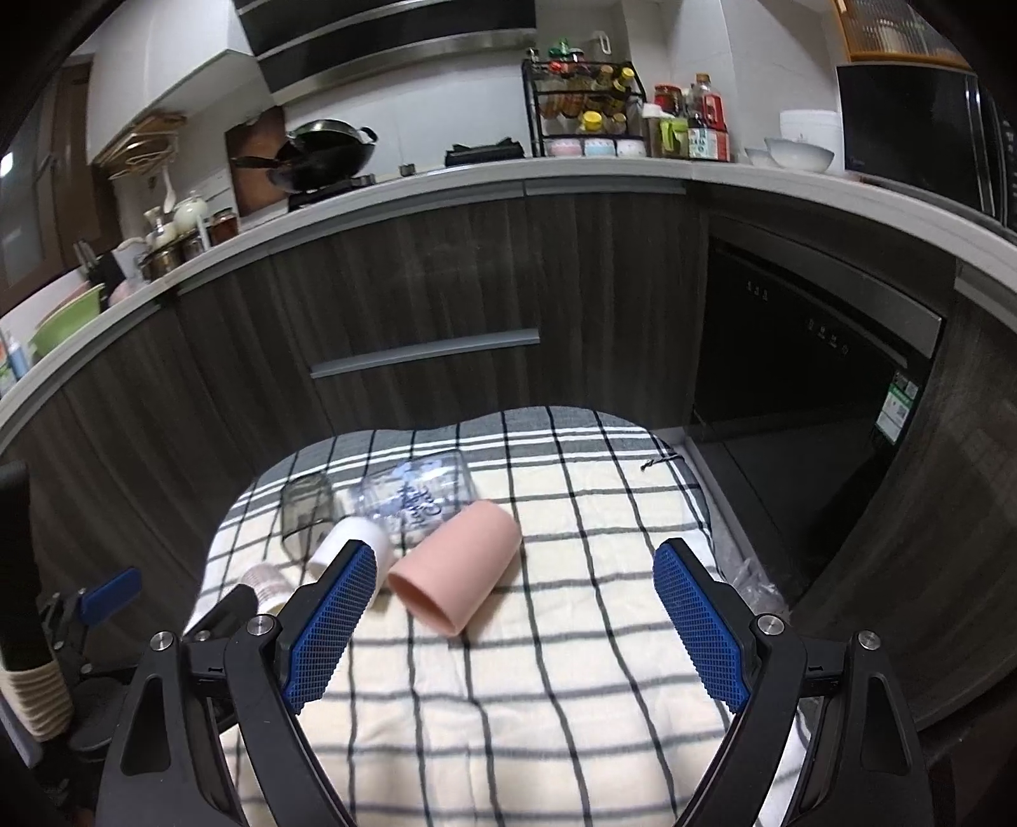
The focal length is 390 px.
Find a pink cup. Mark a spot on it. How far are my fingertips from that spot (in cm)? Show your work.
Where the fingertips would meet: at (518, 545), depth ≈ 12.9 cm
Pink cup: at (443, 581), depth ≈ 26.7 cm
Ahead = object depth - fingertip depth = 26.7 - 12.9 = 13.8 cm
Right of the fingertips ≈ -5.3 cm
Down from the fingertips ≈ 6.7 cm
Total distance = √(ahead² + right² + down²) = √(13.8² + (-5.3)² + 6.7²) = 16.2 cm
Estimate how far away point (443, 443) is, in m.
0.50
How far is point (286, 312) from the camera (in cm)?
80.1
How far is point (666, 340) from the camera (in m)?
0.91
